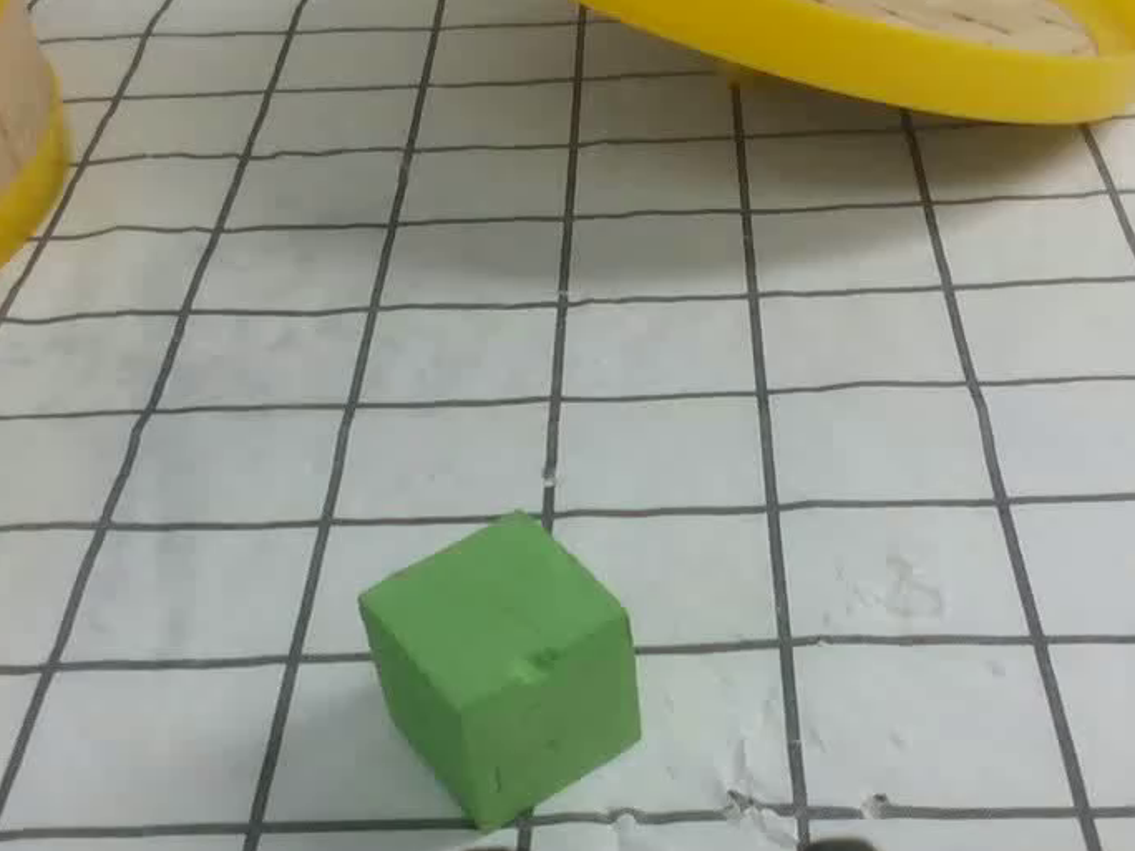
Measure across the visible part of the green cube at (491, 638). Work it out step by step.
True span ~ 4.8 cm
Edge pixels: (435, 552), (582, 777)
Apparent span = sqrt((582 - 435)**2 + (777 - 552)**2) = 269 px
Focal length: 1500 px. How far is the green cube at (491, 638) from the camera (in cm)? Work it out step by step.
Depth = focal length * true span / apparent span = 1500 * 4.8 / 269 = 26.8 cm
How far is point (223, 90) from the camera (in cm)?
48.8
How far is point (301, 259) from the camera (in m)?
0.41
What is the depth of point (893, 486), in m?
0.33
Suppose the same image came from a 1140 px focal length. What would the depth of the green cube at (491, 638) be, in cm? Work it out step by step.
Depth = focal length * true span / apparent span = 1140 * 4.8 / 269 = 20.3 cm
